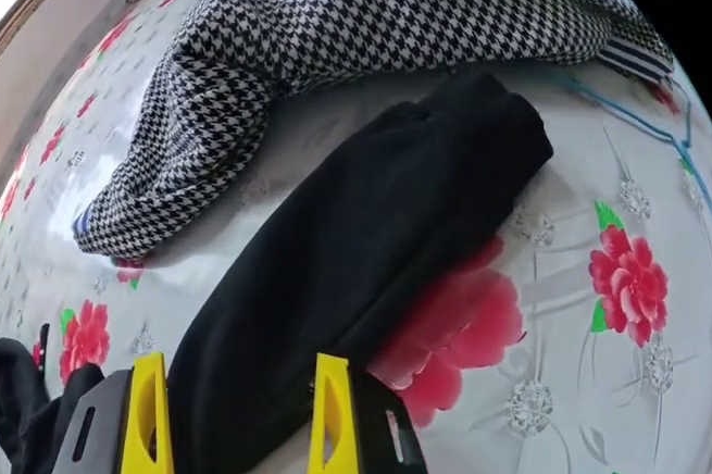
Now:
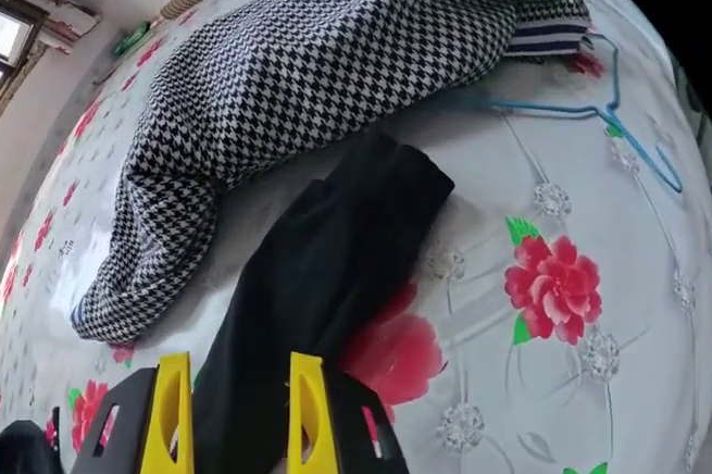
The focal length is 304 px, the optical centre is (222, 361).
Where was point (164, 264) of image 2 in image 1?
[198, 167]
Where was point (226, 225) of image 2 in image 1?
[278, 136]
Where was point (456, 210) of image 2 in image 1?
[547, 178]
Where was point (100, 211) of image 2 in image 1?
[119, 120]
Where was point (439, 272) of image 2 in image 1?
[527, 232]
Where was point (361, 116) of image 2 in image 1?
[459, 52]
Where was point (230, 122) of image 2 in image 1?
[311, 18]
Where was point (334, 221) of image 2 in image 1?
[431, 142]
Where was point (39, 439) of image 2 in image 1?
[23, 358]
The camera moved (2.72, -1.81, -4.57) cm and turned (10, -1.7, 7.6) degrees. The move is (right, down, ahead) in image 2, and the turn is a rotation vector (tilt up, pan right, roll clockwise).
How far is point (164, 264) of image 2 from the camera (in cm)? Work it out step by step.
Same point in image 1: (198, 167)
Lens distortion: too large to triangulate
Estimated depth ≈ 28.7 cm
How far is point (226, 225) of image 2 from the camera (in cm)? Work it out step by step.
Same point in image 1: (278, 136)
Lens distortion: too large to triangulate
Estimated depth ≈ 29.8 cm
